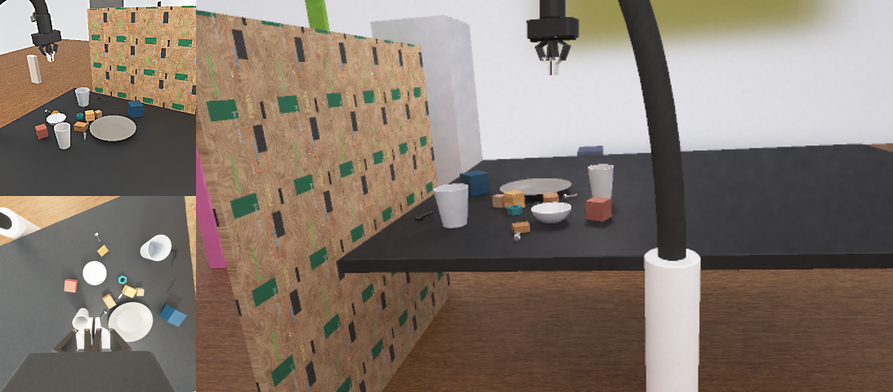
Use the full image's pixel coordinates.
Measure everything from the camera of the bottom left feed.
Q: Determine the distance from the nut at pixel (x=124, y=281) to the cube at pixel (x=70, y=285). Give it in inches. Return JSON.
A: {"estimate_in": 8.7}
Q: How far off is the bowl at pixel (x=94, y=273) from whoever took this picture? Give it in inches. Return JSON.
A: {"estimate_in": 18.3}
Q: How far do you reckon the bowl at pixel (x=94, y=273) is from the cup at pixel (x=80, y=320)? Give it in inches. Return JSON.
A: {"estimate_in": 8.4}
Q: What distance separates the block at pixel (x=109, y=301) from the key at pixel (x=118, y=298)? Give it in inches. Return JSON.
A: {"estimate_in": 1.9}
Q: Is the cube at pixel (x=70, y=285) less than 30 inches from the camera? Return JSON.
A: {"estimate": true}
